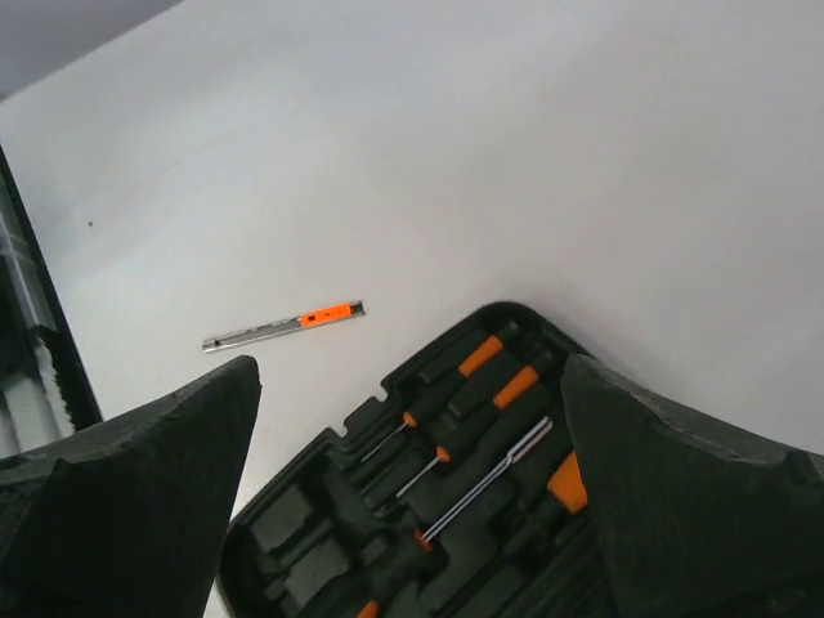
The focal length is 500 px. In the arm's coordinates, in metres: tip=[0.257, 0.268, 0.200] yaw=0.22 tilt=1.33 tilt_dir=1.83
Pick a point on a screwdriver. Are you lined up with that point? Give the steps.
Screwdriver: pixel (428, 406)
Where the gripper would land if lowered straight down: (456, 452)
Gap right in the picture ~ -0.016 m
Gap up in the picture ~ 0.028 m
Picture right, in the arm's axes = (cos(yaw), sin(yaw)) = (cos(0.22), sin(0.22)) = (0.976, 0.218)
Picture up, in the arm's axes = (-sin(yaw), cos(yaw)) = (-0.218, 0.976)
Move = gap right * picture right + gap up * picture up = -0.016 * (0.976, 0.218) + 0.028 * (-0.218, 0.976) = (-0.022, 0.024) m
Goal = tip + move = (0.257, 0.268) + (-0.022, 0.024) = (0.235, 0.292) m
Distance to move = sqrt((-0.022)**2 + 0.024**2) = 0.033 m
Lined up (within 0.02 m)? 0.033 >= 0.02, so no
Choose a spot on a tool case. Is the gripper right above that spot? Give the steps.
Tool case: pixel (327, 515)
Where the gripper would land if lowered straight down: (456, 452)
Gap right in the picture ~ -0.079 m
Gap up in the picture ~ -0.034 m
Picture right, in the arm's axes = (cos(yaw), sin(yaw)) = (cos(0.22), sin(0.22)) = (0.976, 0.218)
Picture up, in the arm's axes = (-sin(yaw), cos(yaw)) = (-0.218, 0.976)
Move = gap right * picture right + gap up * picture up = -0.079 * (0.976, 0.218) + (-0.034) * (-0.218, 0.976) = (-0.070, -0.050) m
Goal = tip + move = (0.257, 0.268) + (-0.070, -0.050) = (0.187, 0.218) m
Distance to move = sqrt((-0.070)**2 + (-0.050)**2) = 0.086 m
Lined up (within 0.02 m)? 0.086 >= 0.02, so no
